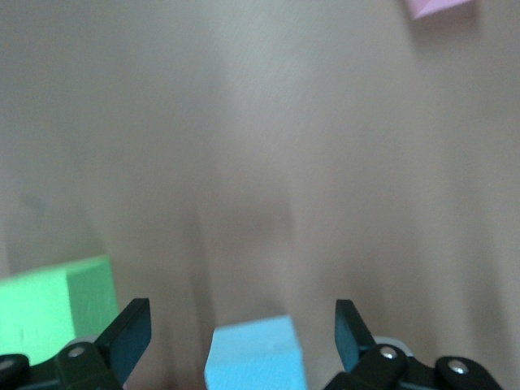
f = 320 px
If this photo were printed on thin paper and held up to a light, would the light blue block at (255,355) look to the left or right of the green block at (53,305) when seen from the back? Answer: Left
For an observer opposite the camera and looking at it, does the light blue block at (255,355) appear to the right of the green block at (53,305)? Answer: No
